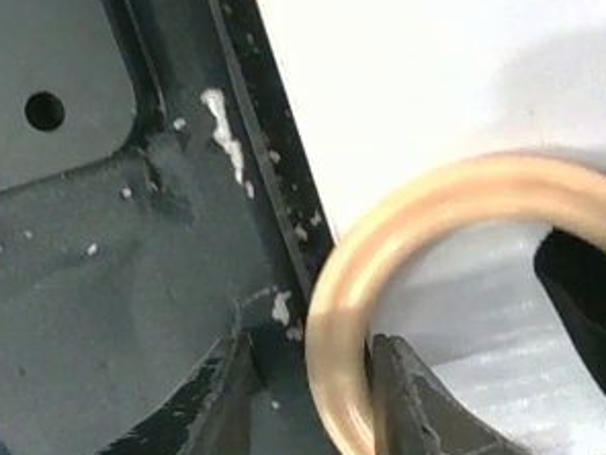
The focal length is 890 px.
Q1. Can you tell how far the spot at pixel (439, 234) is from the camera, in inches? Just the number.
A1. 5.7

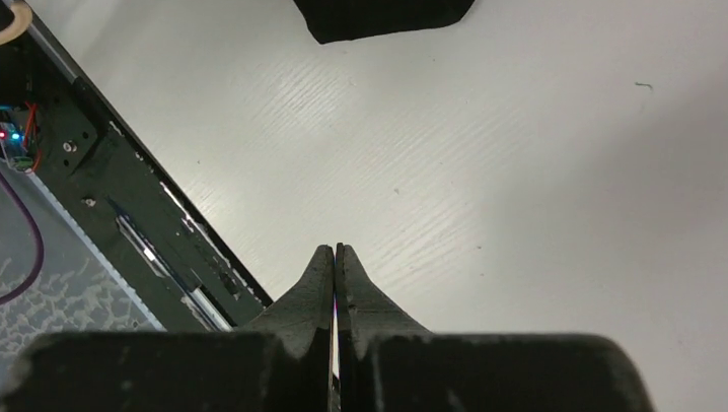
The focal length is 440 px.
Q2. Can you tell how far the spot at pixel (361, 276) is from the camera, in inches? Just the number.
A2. 4.4

